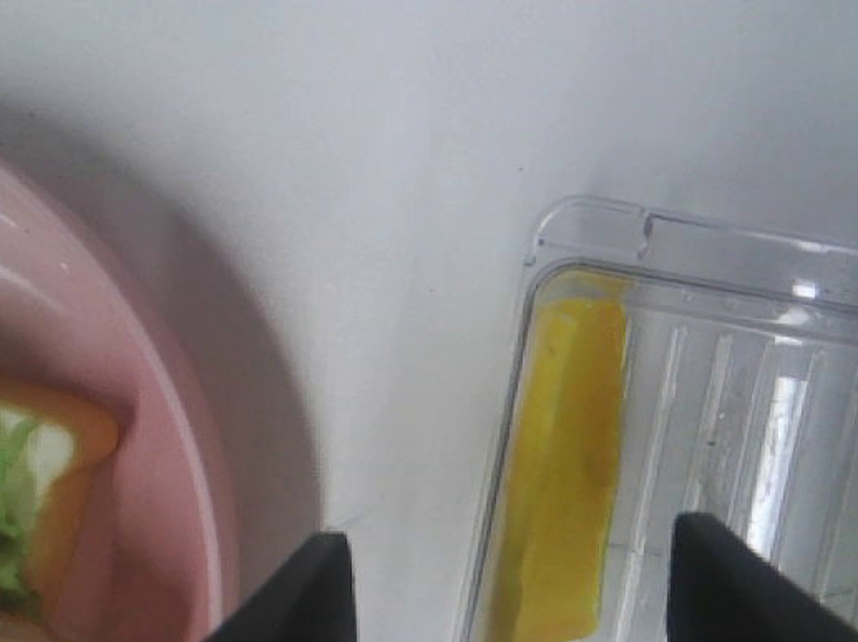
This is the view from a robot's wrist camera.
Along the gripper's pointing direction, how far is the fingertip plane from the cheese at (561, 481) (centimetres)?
I'd say 5.3cm.

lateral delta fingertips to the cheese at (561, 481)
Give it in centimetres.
Probably 1.5cm right.

